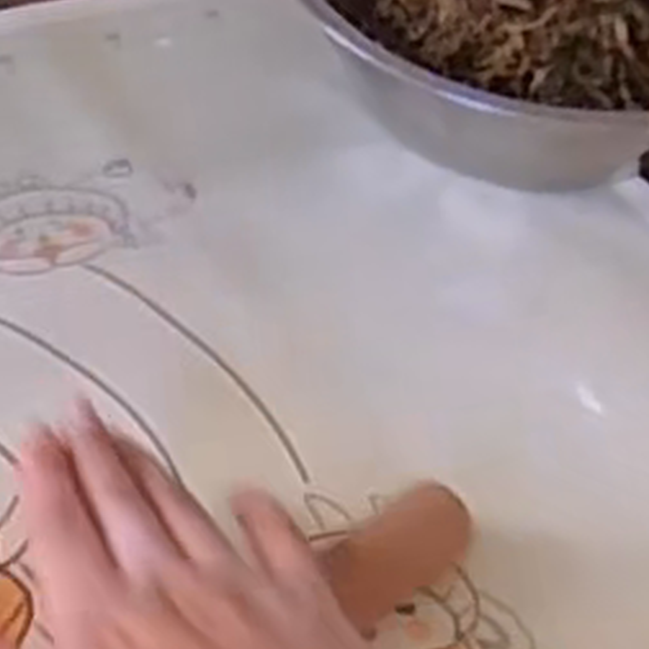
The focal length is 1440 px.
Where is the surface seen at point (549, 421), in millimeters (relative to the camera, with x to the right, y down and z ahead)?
(73, 31, 480)

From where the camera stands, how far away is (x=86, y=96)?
576mm

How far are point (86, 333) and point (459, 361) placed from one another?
127 millimetres

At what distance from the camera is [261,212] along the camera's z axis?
0.538 m

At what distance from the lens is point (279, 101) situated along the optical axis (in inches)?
23.16

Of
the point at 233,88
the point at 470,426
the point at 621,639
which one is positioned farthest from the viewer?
the point at 233,88

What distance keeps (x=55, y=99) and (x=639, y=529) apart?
283 mm

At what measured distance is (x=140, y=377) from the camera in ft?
1.545

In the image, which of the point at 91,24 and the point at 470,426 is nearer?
the point at 470,426

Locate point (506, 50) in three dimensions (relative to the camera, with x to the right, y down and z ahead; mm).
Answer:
(66, -101, 534)

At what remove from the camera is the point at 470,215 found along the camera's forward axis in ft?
1.793

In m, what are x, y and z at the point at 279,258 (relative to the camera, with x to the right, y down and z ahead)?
(-0.017, -0.024, 0.521)

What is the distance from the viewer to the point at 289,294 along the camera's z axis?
0.509 m

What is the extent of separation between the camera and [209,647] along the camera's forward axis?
0.342m

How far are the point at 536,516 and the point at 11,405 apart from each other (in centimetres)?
16.9

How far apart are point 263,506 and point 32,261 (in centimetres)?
14.9

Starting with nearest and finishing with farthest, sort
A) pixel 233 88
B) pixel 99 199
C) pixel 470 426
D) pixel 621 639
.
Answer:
pixel 621 639
pixel 470 426
pixel 99 199
pixel 233 88

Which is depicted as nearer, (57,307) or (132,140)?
(57,307)

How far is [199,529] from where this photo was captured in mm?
381

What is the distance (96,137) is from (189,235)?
0.067 metres

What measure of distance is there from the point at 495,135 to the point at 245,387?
0.142 m

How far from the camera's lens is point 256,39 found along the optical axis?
0.620 m
